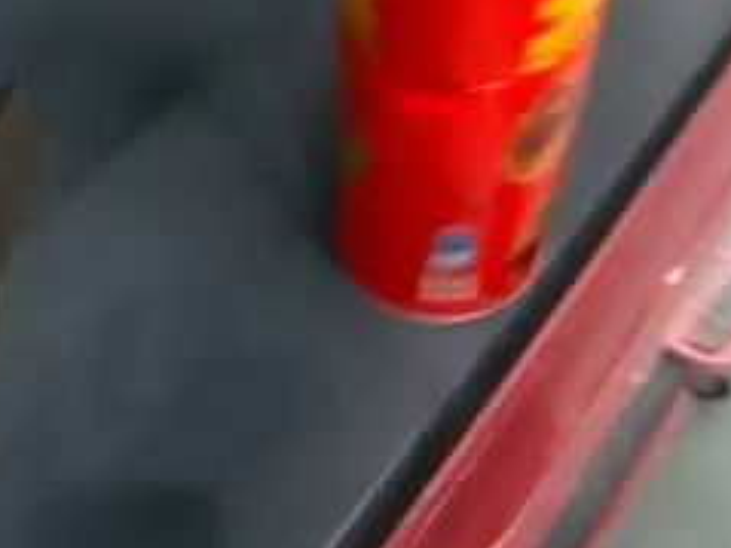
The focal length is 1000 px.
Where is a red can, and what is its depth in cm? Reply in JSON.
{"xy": [454, 154], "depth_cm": 24.3}
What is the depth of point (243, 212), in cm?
32.4
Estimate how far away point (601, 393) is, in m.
0.320
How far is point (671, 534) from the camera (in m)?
1.217
